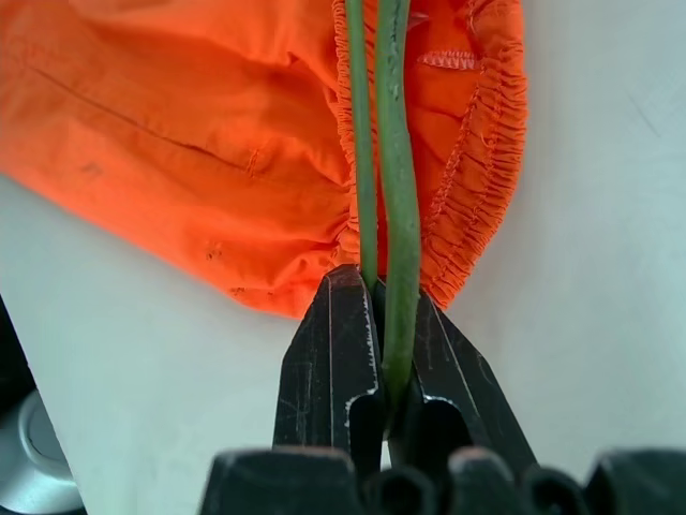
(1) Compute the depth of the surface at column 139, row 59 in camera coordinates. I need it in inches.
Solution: Maybe 6.5 in.
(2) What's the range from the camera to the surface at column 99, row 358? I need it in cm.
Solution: Close to 16.8 cm.
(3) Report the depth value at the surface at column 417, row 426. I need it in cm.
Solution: That's 6.1 cm.
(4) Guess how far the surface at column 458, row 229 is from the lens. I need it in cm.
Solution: That's 10.2 cm.
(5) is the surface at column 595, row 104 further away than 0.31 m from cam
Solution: no
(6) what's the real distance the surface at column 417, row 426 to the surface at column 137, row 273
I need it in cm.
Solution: ~14.9 cm
